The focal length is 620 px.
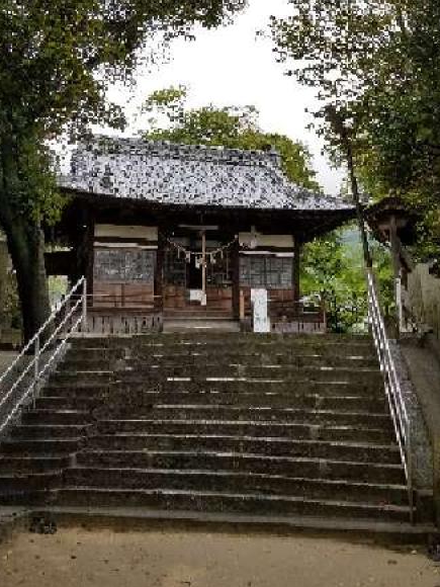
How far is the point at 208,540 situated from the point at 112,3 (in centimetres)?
1106

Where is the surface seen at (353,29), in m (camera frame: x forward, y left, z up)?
(16.74, -3.71, 7.32)

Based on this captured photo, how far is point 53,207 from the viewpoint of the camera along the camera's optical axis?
12.5 metres

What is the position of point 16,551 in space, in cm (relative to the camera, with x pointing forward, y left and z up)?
(632, 204, -257)

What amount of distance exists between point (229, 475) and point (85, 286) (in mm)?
10563

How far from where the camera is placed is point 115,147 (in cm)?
1881

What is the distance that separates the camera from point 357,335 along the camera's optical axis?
11.2 m

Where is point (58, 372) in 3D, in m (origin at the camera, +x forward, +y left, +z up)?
(10.61, 2.78, -1.35)

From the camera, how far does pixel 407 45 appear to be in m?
8.23

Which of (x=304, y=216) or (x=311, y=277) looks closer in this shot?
(x=304, y=216)

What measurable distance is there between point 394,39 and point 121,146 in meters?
14.3

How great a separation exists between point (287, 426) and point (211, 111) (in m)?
26.5

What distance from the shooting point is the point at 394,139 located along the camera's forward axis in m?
7.46

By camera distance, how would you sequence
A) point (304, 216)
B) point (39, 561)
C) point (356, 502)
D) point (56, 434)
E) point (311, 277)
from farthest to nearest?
point (311, 277)
point (304, 216)
point (56, 434)
point (356, 502)
point (39, 561)

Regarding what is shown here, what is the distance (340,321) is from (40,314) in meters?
13.8

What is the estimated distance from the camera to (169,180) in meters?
20.8

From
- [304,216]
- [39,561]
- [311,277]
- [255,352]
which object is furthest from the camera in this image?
[311,277]

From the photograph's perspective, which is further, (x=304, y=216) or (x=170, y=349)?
(x=304, y=216)

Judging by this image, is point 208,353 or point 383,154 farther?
point 208,353

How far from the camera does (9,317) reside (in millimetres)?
17533

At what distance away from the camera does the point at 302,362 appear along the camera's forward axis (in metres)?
10.4

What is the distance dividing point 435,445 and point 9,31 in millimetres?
6909

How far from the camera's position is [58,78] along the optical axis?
811 centimetres
